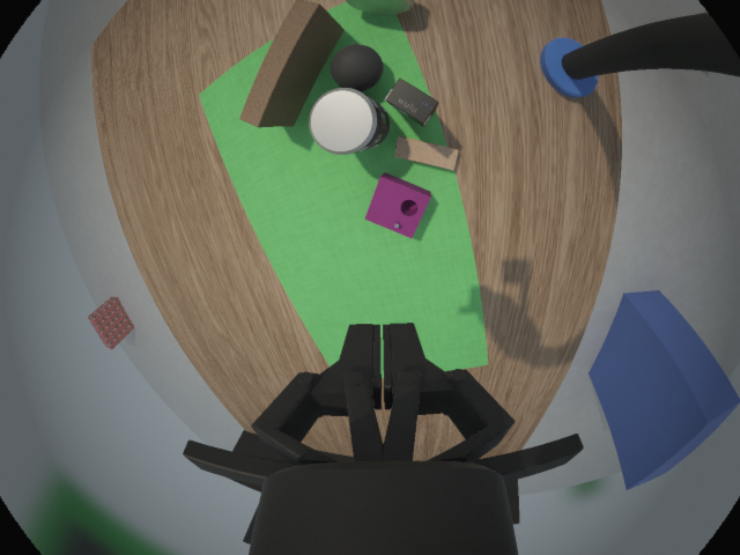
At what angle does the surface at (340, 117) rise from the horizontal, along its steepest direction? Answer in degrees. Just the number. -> 0
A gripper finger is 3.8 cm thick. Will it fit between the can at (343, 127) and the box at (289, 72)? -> yes
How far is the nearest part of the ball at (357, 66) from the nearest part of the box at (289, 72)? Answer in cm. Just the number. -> 2.5
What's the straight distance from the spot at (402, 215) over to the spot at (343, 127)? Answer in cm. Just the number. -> 14.8
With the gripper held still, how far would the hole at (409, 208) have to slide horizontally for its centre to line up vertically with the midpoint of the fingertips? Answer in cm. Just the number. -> 2.4
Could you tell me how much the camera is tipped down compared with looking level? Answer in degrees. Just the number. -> 57
